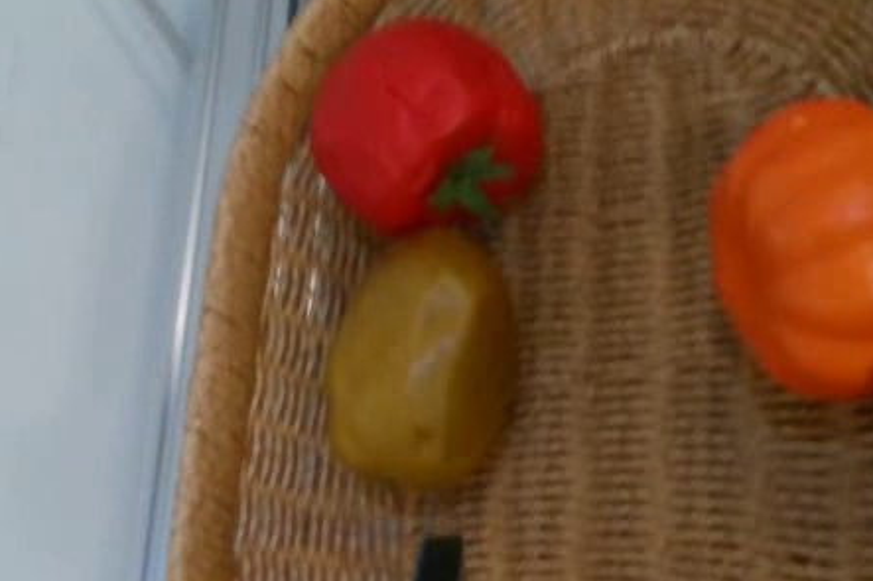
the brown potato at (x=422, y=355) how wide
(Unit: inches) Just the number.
2.5
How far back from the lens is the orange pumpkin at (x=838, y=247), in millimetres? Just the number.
308
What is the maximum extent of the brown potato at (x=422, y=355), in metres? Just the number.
0.089
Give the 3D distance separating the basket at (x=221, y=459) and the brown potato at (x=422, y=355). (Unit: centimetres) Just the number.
7.8
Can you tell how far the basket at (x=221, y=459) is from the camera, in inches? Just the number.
15.8
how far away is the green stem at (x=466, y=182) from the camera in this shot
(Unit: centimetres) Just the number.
42.0
